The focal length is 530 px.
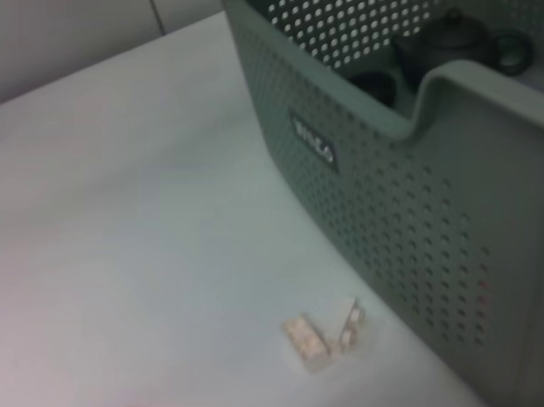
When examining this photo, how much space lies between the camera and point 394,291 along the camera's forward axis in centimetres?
29.0

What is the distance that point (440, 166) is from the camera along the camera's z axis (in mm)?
188

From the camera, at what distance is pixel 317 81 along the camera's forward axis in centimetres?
23.6

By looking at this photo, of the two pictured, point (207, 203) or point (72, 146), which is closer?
point (207, 203)

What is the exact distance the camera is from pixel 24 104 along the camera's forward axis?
0.65 metres

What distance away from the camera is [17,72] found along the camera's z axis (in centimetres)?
69.2

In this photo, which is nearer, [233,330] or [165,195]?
[233,330]

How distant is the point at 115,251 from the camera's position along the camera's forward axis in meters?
0.42

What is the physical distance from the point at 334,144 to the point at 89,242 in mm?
258

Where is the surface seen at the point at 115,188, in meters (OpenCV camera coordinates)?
(-0.142, -0.014, 0.483)

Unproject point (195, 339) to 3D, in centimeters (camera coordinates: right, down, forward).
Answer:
(-4.9, 8.8, 34.3)

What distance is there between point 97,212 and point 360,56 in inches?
10.77

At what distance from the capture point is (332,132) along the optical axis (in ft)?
0.85

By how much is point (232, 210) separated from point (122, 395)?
0.16 meters

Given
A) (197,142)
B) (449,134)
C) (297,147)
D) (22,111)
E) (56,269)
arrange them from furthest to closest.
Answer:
1. (22,111)
2. (197,142)
3. (56,269)
4. (297,147)
5. (449,134)

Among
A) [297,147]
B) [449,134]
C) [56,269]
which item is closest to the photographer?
[449,134]

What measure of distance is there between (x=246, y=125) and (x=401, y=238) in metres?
0.29

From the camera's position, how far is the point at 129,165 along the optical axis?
0.50m

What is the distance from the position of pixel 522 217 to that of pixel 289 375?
187 mm

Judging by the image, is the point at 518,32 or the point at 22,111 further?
the point at 22,111

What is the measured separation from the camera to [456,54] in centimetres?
43.7

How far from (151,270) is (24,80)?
1.432 feet

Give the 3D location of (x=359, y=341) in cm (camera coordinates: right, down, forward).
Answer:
(5.2, 8.2, 31.3)
